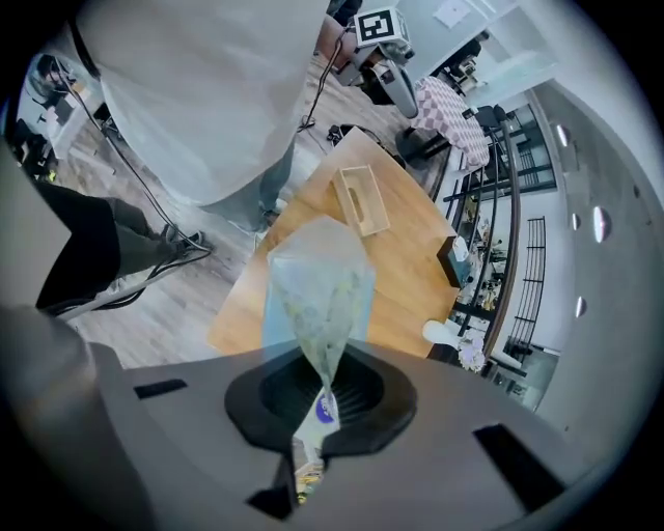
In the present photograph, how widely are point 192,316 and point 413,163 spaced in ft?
9.044

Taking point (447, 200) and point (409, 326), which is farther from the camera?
point (447, 200)

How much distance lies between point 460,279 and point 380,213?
22.81 inches

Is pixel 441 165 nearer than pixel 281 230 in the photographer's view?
No

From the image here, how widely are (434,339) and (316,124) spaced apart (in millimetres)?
1893

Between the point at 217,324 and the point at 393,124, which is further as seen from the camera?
the point at 393,124

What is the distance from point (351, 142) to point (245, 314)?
0.745 metres

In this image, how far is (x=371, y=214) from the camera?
54.9cm

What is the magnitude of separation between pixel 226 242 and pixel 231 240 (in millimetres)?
44

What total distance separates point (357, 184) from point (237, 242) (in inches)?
39.33

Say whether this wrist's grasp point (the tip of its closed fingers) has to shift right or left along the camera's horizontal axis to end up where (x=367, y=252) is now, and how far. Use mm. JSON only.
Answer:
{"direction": "right", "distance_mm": 152}

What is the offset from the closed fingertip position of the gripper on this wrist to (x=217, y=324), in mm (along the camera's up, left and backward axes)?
(-151, 357, -324)

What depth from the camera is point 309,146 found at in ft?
4.017

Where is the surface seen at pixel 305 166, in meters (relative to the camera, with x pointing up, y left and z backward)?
(0.825, 0.203, -1.233)

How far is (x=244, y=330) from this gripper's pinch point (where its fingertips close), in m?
0.477

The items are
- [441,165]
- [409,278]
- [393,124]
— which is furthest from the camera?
[441,165]

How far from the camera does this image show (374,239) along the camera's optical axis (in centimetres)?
58.6

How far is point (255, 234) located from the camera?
44.85 inches

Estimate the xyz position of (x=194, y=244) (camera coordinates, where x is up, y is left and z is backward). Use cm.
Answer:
(12.8, 98.4, -94.2)

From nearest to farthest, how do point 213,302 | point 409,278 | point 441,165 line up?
point 409,278 < point 213,302 < point 441,165

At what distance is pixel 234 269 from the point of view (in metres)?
1.113

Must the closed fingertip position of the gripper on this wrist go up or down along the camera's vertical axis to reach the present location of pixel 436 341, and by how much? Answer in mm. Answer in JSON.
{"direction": "down", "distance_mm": 326}

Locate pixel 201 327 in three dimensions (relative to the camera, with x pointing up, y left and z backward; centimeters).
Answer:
(-54.3, 105.3, -103.7)

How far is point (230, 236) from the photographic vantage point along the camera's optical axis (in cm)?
109.0

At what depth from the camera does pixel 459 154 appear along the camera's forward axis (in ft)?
5.995

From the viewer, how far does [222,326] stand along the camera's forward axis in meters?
0.435

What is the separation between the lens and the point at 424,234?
66.8cm
